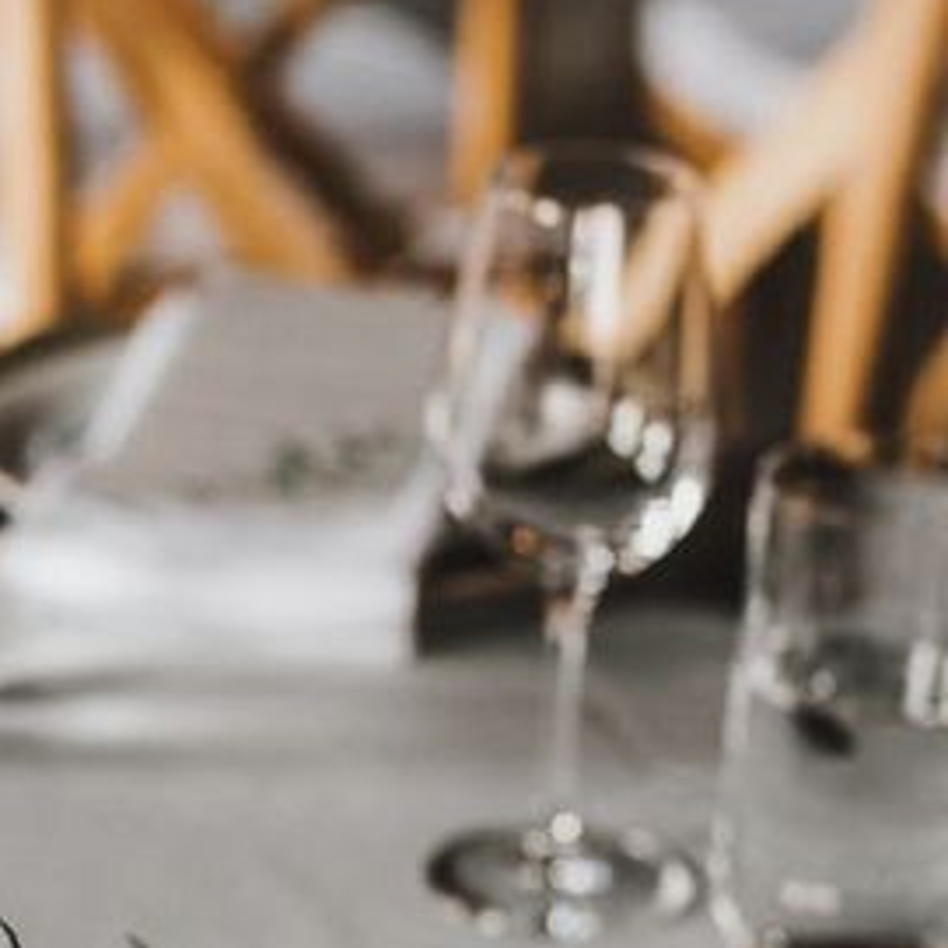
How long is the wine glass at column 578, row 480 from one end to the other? 0.22 m.
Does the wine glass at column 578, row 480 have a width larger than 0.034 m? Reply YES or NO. YES.
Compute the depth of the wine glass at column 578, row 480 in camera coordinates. 1.60 m.
